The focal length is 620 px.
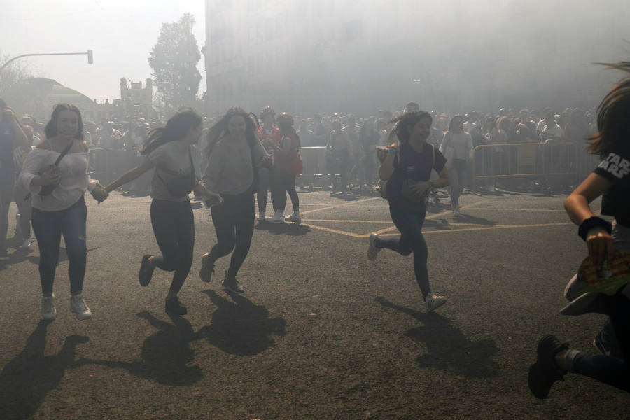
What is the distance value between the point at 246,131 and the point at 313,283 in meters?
1.48

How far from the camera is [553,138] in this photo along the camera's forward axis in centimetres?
1519

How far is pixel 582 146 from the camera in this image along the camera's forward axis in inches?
584

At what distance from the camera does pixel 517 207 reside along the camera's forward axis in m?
11.0

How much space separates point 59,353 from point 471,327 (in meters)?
2.70

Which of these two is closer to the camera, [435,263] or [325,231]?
[435,263]

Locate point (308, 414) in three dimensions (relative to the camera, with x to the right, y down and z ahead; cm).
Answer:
(-3, 98, 296)

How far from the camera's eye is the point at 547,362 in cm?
264

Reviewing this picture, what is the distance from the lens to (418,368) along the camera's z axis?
3498 millimetres

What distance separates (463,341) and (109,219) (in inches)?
309

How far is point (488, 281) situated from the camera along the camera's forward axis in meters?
5.51

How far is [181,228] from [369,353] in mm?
1798

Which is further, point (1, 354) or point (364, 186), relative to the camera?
point (364, 186)

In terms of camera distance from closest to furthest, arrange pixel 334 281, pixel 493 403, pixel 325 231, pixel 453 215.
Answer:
pixel 493 403, pixel 334 281, pixel 325 231, pixel 453 215

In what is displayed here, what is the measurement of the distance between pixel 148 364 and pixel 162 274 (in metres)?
2.52

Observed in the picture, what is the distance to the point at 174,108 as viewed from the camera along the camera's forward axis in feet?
224

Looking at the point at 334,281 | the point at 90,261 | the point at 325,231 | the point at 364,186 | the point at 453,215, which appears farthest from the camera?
the point at 364,186

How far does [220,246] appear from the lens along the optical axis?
5281mm

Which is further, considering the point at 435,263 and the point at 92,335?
the point at 435,263

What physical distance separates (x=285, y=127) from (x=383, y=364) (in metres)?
6.44

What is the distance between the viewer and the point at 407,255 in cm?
504

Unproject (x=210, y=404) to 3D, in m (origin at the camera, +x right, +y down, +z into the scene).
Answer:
(-0.52, 0.97, 3.08)

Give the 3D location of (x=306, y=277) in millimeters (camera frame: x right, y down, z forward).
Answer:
(-82, 633, 5762)
